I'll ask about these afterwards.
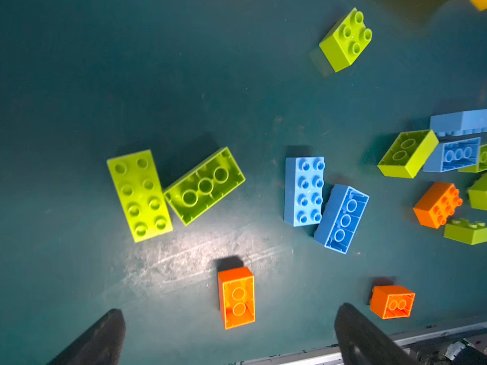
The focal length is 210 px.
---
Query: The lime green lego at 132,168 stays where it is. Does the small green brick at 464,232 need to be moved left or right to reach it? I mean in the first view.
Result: Left
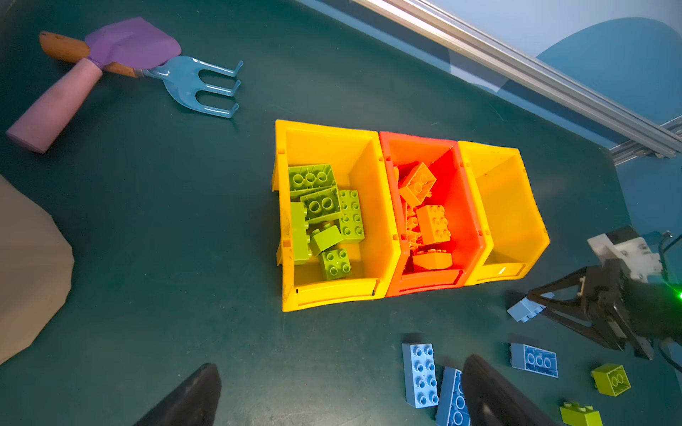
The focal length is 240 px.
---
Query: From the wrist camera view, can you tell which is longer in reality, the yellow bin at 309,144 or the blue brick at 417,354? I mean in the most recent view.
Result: The yellow bin
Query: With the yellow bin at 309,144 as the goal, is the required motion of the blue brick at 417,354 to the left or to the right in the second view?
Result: Left
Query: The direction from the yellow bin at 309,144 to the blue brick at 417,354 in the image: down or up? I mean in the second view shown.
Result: Down
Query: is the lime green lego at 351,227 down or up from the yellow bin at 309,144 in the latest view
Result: Down
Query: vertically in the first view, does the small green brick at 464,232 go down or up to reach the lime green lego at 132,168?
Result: Up
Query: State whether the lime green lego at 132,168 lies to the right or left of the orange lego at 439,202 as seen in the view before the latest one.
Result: Left
